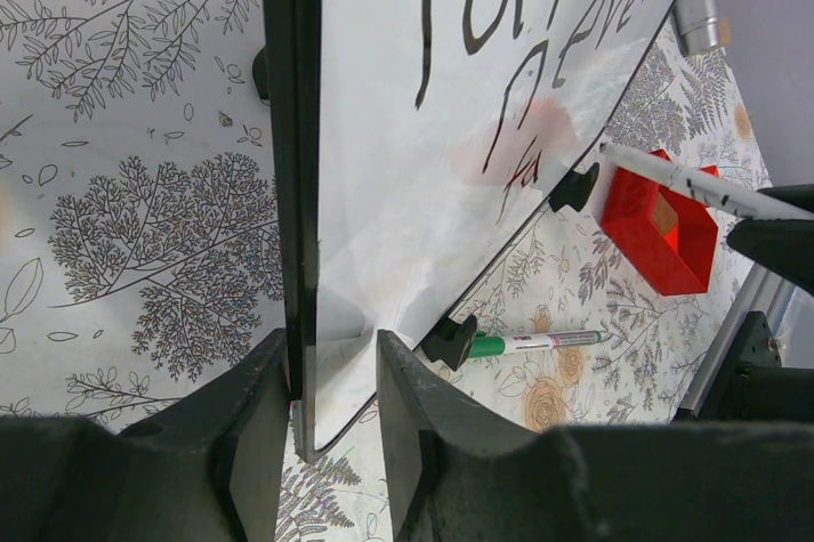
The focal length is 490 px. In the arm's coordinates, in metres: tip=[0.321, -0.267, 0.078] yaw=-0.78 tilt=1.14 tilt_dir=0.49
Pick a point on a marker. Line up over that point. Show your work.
Marker: pixel (742, 202)
Spot straight below the gripper: (333, 340)
Error right in the image ≈ 0.132 m
Error up in the image ≈ 0.050 m
Image right, in the arm's axes = (cos(yaw), sin(yaw)) = (cos(-0.78), sin(-0.78)) = (0.711, -0.703)
Image up, in the arm's axes = (-sin(yaw), cos(yaw)) = (0.703, 0.711)
Move = error right * image right + error up * image up = 0.132 * (0.711, -0.703) + 0.050 * (0.703, 0.711) = (0.129, -0.057) m
Goal = tip + move = (0.321, -0.267) + (0.129, -0.057) = (0.450, -0.324) m
Distance to move = sqrt(0.129^2 + (-0.057)^2) = 0.141 m
Lined up before the move (within 0.02 m)? 0.141 >= 0.02, so no
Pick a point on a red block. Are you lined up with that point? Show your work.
Red block: pixel (671, 257)
Spot straight below the gripper: (333, 340)
Error right in the image ≈ 0.308 m
Error up in the image ≈ 0.070 m
Image right, in the arm's axes = (cos(yaw), sin(yaw)) = (cos(-0.78), sin(-0.78)) = (0.711, -0.703)
Image up, in the arm's axes = (-sin(yaw), cos(yaw)) = (0.703, 0.711)
Move = error right * image right + error up * image up = 0.308 * (0.711, -0.703) + 0.070 * (0.703, 0.711) = (0.268, -0.167) m
Goal = tip + move = (0.321, -0.267) + (0.268, -0.167) = (0.589, -0.434) m
Distance to move = sqrt(0.268^2 + (-0.167)^2) = 0.316 m
Lined up (within 0.02 m)? 0.316 >= 0.02, so no
